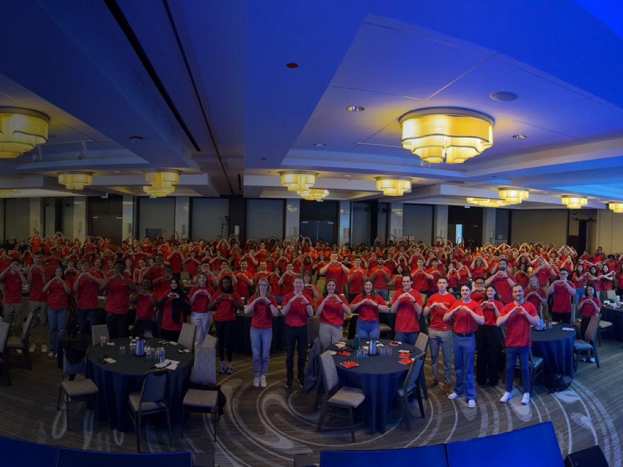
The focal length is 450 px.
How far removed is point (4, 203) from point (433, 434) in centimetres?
2870

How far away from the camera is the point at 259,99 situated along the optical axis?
3.94 m

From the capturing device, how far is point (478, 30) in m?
2.44

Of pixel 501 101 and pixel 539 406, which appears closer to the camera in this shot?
pixel 501 101

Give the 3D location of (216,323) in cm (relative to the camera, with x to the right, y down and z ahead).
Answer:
(-165, 155, 767)

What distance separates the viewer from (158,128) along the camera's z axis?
5520mm

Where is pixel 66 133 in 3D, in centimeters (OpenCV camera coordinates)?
(-404, -165, 711)

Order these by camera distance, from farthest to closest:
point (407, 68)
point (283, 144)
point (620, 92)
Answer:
1. point (283, 144)
2. point (407, 68)
3. point (620, 92)

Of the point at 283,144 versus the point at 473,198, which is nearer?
the point at 283,144

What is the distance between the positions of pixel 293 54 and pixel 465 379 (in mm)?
5779

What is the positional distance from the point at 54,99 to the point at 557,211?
30.5 meters

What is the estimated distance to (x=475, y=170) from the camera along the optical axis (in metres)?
10.2

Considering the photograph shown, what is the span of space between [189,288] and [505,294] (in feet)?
26.4

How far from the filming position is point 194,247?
58.1 feet

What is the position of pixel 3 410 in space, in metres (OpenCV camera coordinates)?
(-4.21, 2.42, 5.85)

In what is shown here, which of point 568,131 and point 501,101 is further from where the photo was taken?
point 568,131

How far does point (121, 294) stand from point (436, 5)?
739cm

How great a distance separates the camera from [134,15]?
3102mm

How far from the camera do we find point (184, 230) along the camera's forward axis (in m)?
22.4

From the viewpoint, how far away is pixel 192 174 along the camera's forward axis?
12.6 metres

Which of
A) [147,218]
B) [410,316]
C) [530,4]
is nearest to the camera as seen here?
[530,4]

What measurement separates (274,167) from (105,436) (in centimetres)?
553

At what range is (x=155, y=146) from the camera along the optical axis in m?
6.61
